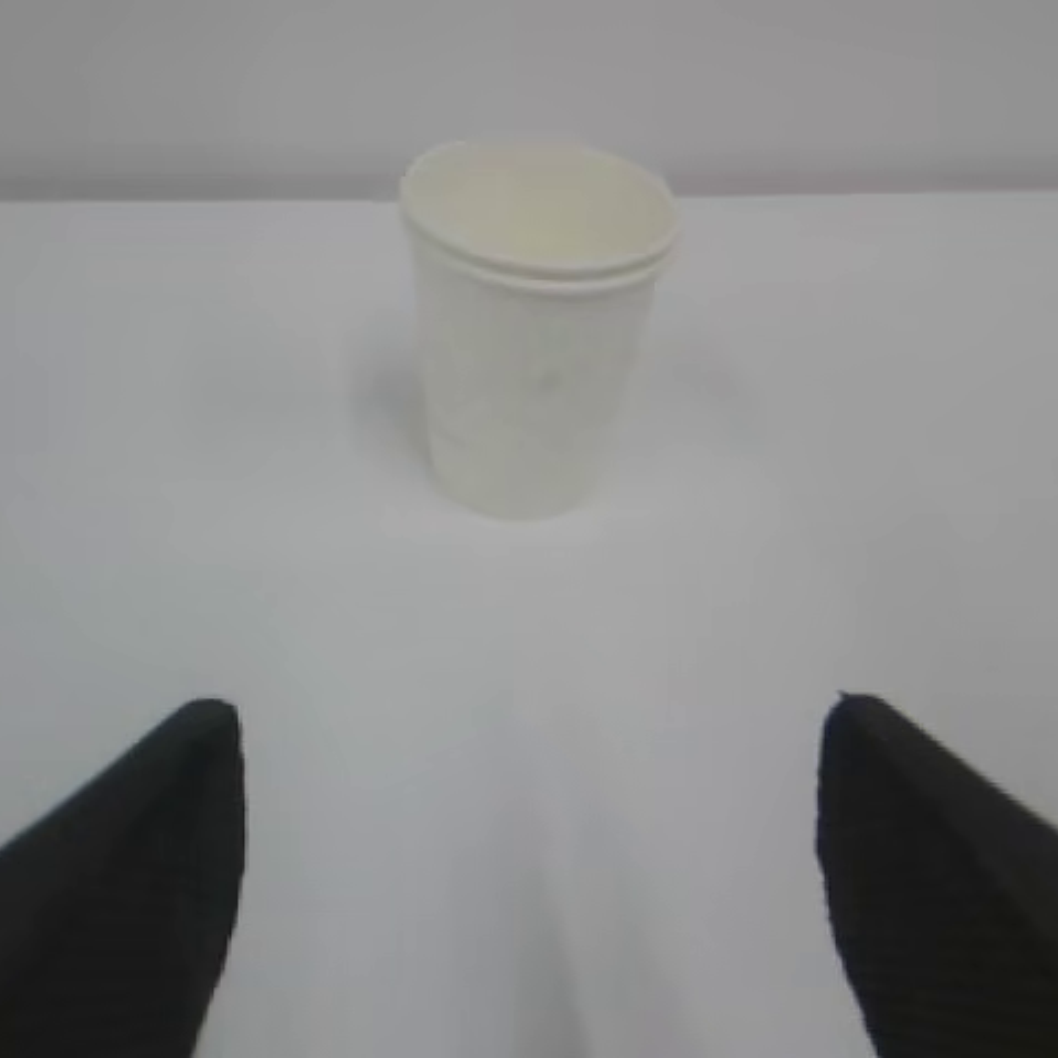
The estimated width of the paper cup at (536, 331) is 6.3 cm.
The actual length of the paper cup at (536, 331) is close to 10.7 cm.
